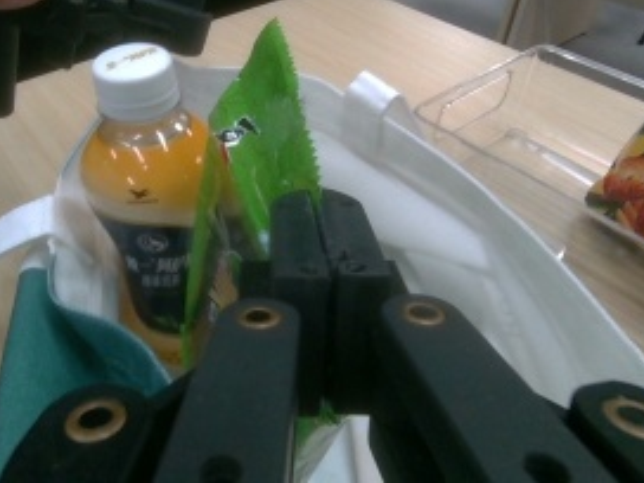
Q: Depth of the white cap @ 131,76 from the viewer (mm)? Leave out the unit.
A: 180
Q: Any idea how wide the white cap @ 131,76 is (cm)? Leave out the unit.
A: 2.9
